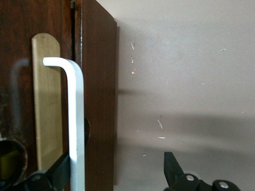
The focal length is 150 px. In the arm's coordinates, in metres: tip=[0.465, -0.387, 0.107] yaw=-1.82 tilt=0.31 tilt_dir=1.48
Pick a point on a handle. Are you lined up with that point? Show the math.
Handle: pixel (76, 119)
Going straight down, the gripper lands at: (142, 124)
Offset right in the picture ≈ -0.021 m
Offset up in the picture ≈ 0.049 m
Picture right, in the arm's axes = (cos(yaw), sin(yaw)) = (cos(-1.82), sin(-1.82)) = (-0.247, -0.969)
Picture up, in the arm's axes = (-sin(yaw), cos(yaw)) = (0.969, -0.247)
Move = offset right × picture right + offset up × picture up = -0.021 × (-0.247, -0.969) + 0.049 × (0.969, -0.247) = (0.053, 0.008) m
New position = tip + move = (0.465, -0.387) + (0.053, 0.008) = (0.518, -0.379) m
Distance to move = √(0.053² + 0.008²) = 0.054 m
Lined up (within 0.02 m)? 0.054 ≥ 0.02, so no
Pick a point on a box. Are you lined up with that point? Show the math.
Box: pixel (15, 59)
Going straight down, the gripper lands at: (142, 124)
Offset right in the picture ≈ -0.053 m
Offset up in the picture ≈ 0.097 m
Picture right, in the arm's axes = (cos(yaw), sin(yaw)) = (cos(-1.82), sin(-1.82)) = (-0.247, -0.969)
Picture up, in the arm's axes = (-sin(yaw), cos(yaw)) = (0.969, -0.247)
Move = offset right × picture right + offset up × picture up = -0.053 × (-0.247, -0.969) + 0.097 × (0.969, -0.247) = (0.107, 0.027) m
New position = tip + move = (0.465, -0.387) + (0.107, 0.027) = (0.572, -0.360) m
Distance to move = √(0.107² + 0.027²) = 0.110 m
Lined up (within 0.02 m)? 0.110 ≥ 0.02, so no
